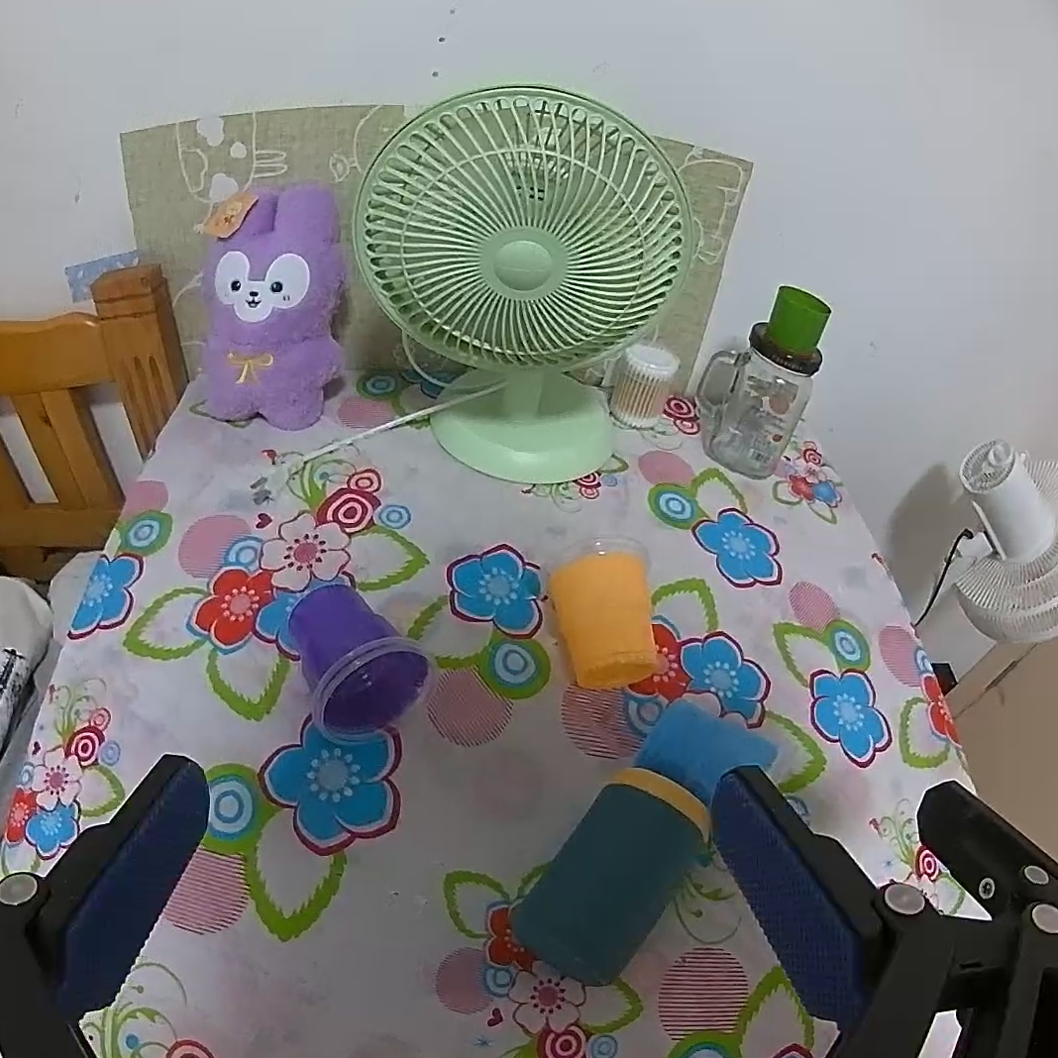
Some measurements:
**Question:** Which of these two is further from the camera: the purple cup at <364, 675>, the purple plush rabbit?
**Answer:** the purple plush rabbit

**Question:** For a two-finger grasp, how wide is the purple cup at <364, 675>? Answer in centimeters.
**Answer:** 6.0 centimetres

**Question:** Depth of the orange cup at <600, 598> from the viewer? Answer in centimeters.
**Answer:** 37.0 centimetres

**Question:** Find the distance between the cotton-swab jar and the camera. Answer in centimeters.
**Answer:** 55.7 centimetres

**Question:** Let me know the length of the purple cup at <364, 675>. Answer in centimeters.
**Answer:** 9.2 centimetres

